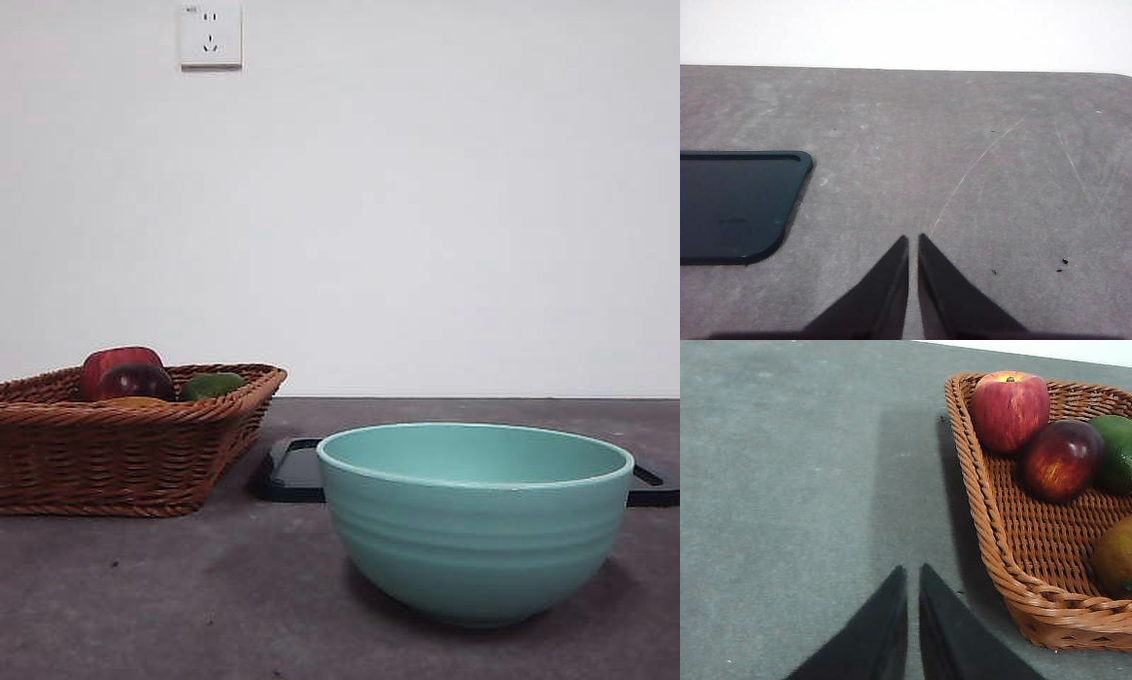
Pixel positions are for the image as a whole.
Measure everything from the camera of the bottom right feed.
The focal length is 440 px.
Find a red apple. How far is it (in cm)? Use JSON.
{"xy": [1010, 411], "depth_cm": 37.0}
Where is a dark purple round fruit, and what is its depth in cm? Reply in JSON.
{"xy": [1060, 459], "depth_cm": 32.8}
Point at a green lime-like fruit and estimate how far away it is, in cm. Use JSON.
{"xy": [1125, 452], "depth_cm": 35.0}
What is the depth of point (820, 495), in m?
0.347
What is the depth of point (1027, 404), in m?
0.370
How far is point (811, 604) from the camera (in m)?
0.257
